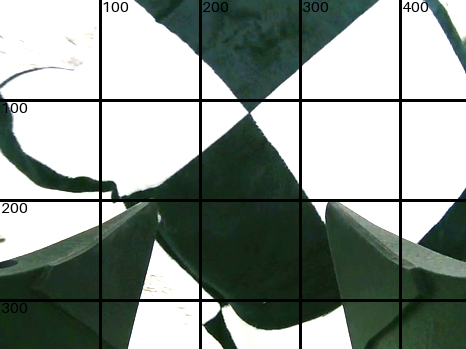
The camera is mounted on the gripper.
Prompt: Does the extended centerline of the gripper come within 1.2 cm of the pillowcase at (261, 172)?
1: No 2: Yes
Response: 1

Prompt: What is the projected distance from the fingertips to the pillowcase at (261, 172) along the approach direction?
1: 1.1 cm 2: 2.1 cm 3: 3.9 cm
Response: 3

